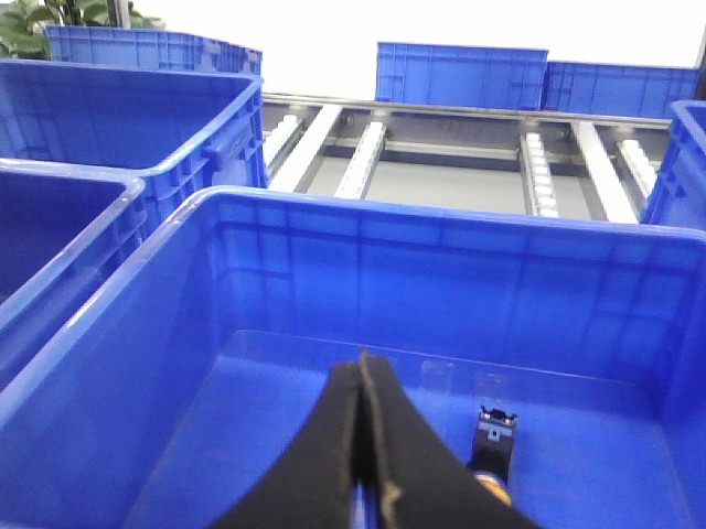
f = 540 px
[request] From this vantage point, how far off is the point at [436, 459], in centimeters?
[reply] 7.7 centimeters
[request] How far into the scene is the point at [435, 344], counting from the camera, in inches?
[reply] 19.2 inches
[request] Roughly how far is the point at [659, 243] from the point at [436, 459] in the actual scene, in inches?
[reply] 14.9 inches
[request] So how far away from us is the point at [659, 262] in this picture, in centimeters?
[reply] 40.1 centimeters
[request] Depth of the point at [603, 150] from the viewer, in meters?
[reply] 0.842 meters
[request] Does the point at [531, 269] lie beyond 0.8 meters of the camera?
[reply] no
